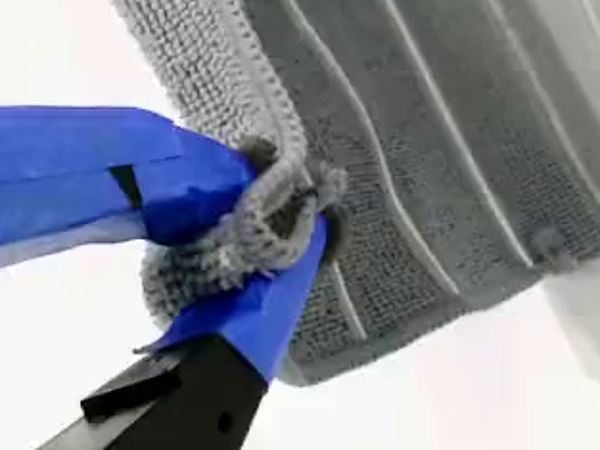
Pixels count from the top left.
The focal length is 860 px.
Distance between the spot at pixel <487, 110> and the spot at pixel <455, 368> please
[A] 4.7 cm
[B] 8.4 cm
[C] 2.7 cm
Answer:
B
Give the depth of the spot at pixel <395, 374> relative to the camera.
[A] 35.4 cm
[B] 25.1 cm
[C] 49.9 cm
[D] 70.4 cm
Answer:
B
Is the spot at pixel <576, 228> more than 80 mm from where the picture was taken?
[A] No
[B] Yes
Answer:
B
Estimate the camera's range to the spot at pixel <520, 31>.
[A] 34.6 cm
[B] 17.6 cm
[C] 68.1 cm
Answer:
B
